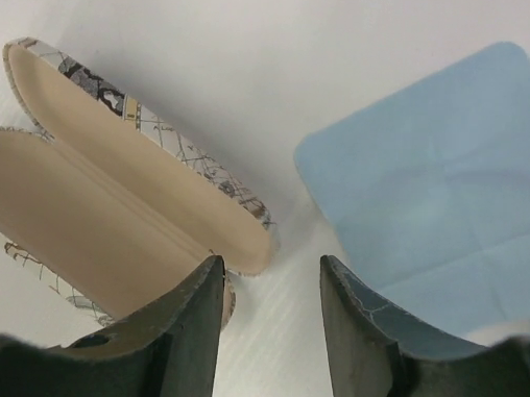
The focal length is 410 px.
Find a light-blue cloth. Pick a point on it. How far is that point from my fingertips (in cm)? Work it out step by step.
Where the fingertips would meet: at (272, 263), depth ≈ 14.9 cm
Light-blue cloth: at (452, 189), depth ≈ 21.6 cm
Ahead = object depth − fingertip depth = 21.6 − 14.9 = 6.7 cm
Right of the fingertips ≈ 9.5 cm
Down from the fingertips ≈ -3.2 cm
Total distance = √(ahead² + right² + down²) = √(6.7² + 9.5² + (-3.2)²) = 12.1 cm
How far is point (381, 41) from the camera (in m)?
0.22
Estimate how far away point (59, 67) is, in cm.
17.6
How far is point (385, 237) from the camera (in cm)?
21.8
